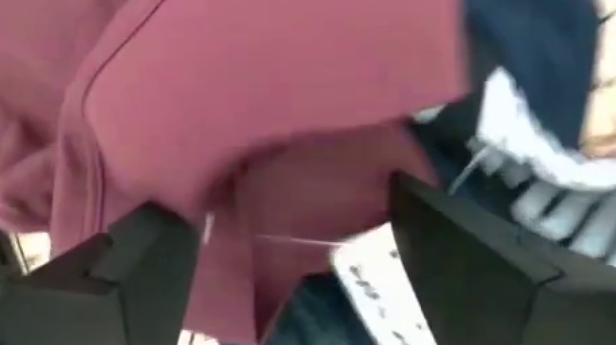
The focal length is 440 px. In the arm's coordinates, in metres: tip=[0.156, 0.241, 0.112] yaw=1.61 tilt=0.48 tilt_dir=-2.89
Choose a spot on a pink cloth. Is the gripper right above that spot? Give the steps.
Pink cloth: pixel (191, 14)
Going straight down, the gripper lands at: (291, 189)
Offset right in the image ≈ -0.020 m
Offset up in the image ≈ 0.037 m
Image right, in the arm's axes = (cos(yaw), sin(yaw)) = (cos(1.61), sin(1.61)) = (-0.039, 0.999)
Image up, in the arm's axes = (-sin(yaw), cos(yaw)) = (-0.999, -0.039)
Move = offset right × image right + offset up × image up = -0.020 × (-0.039, 0.999) + 0.037 × (-0.999, -0.039) = (-0.036, -0.021) m
New position = tip + move = (0.156, 0.241) + (-0.036, -0.021) = (0.120, 0.220) m
Length of the move = √((-0.036)² + (-0.021)²) = 0.042 m
Lined up (within 0.02 m)? 0.042 ≥ 0.02, so no
